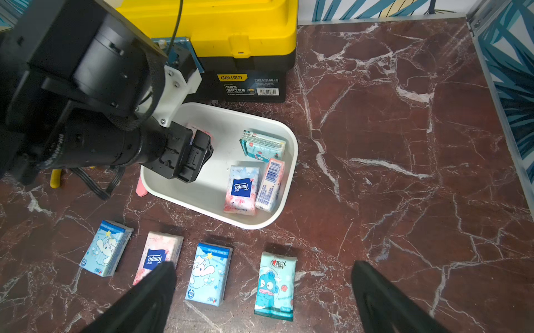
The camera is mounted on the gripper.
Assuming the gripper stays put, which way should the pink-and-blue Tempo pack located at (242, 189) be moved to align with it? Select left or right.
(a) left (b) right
(b)
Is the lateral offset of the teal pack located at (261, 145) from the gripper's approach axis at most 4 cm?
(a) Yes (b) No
(a)
